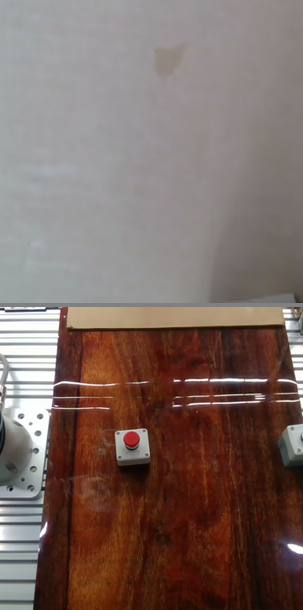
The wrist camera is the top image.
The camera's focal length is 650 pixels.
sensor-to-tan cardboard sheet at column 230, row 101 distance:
274 mm
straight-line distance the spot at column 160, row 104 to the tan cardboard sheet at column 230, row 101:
30 mm
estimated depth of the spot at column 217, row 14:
274 mm
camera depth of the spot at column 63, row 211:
287 mm
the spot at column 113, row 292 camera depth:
285 mm
